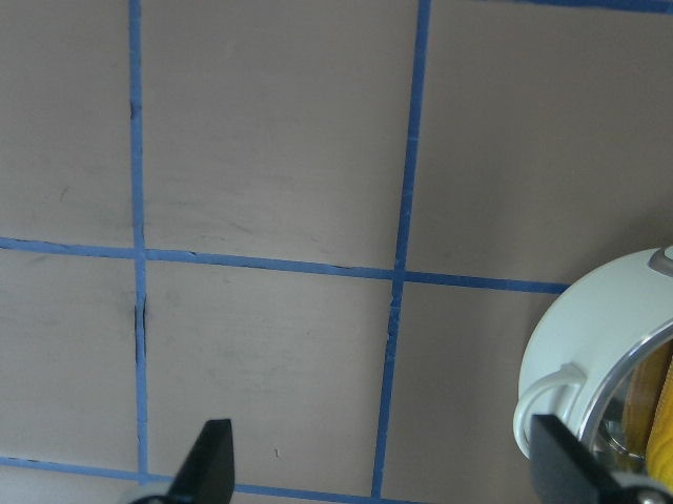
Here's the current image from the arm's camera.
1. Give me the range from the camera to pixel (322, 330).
about 455 mm
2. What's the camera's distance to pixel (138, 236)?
about 445 mm
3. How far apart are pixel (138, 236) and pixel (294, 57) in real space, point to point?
about 213 mm
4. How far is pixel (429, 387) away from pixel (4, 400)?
about 427 mm
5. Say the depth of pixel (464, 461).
about 477 mm
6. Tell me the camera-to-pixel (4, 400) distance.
about 490 mm
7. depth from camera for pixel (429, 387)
about 462 mm
